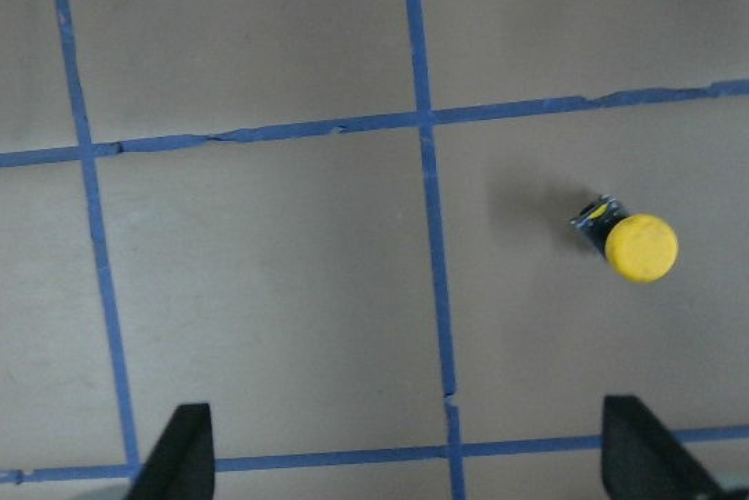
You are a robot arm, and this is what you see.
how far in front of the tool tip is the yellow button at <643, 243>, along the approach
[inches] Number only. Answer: 7.9
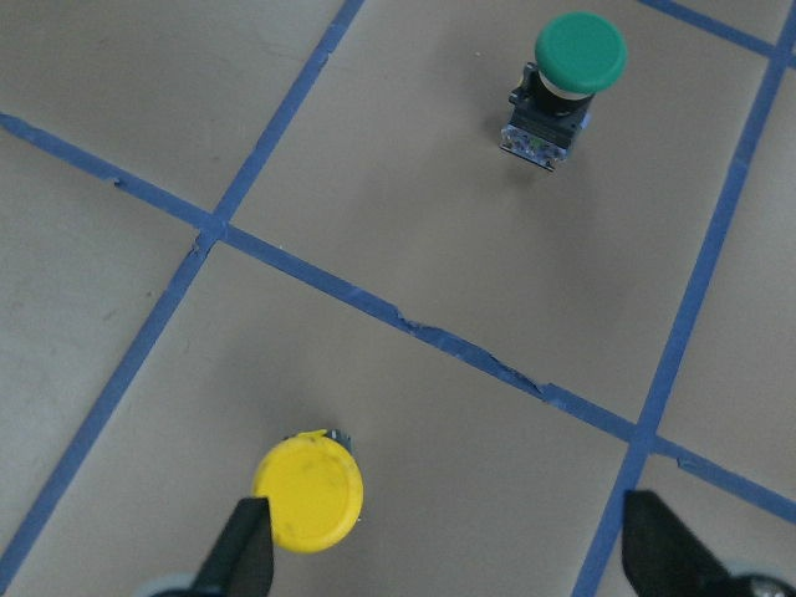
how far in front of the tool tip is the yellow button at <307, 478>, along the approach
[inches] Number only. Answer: 1.6
